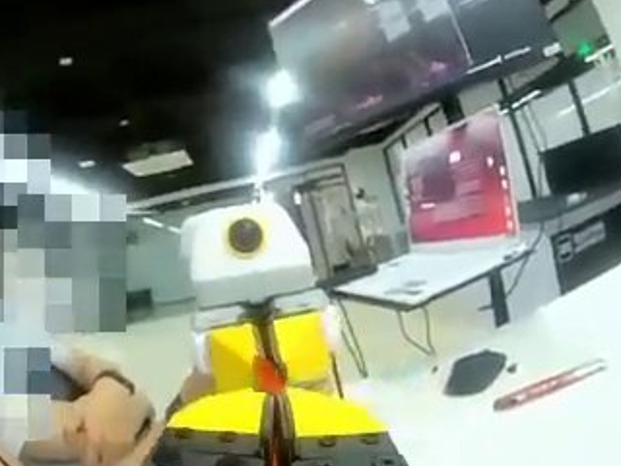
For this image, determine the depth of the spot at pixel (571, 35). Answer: The spot at pixel (571, 35) sits 3.004 metres from the camera.
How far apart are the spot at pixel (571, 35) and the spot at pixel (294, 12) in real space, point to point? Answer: The actual distance between the spot at pixel (571, 35) and the spot at pixel (294, 12) is close to 3.576 metres.
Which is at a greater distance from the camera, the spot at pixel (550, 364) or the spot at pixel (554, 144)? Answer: Of the two, the spot at pixel (550, 364) and the spot at pixel (554, 144), the farther is the spot at pixel (554, 144).
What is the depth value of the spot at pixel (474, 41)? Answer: The distance between the lens and the spot at pixel (474, 41) is 0.627 metres.
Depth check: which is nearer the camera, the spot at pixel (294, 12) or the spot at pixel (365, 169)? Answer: Of the spot at pixel (294, 12) and the spot at pixel (365, 169), the lower depth value goes to the spot at pixel (294, 12).
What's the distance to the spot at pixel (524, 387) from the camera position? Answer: In this image, the depth of the spot at pixel (524, 387) is roughly 0.419 metres.
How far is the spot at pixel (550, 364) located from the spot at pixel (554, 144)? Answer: The direct distance between the spot at pixel (550, 364) and the spot at pixel (554, 144) works out to 4.085 metres.
